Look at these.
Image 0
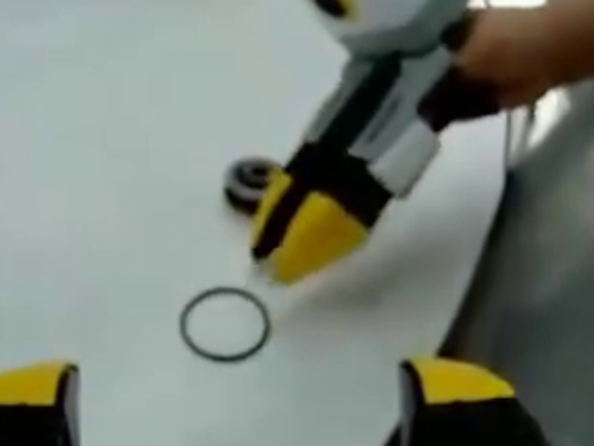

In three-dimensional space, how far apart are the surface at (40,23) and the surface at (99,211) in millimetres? 454 millimeters
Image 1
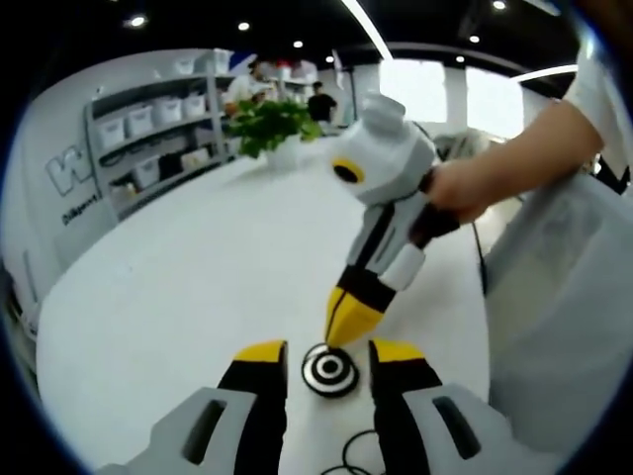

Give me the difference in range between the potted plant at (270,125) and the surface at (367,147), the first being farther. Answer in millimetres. 502 millimeters
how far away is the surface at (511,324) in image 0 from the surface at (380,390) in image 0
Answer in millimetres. 102 millimeters
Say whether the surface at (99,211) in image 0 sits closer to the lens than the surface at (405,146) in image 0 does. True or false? False
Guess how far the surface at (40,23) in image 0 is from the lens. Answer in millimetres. 522 millimeters
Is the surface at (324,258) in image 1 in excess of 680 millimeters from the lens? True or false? False
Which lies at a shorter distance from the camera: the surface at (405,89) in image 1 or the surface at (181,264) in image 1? The surface at (181,264) in image 1
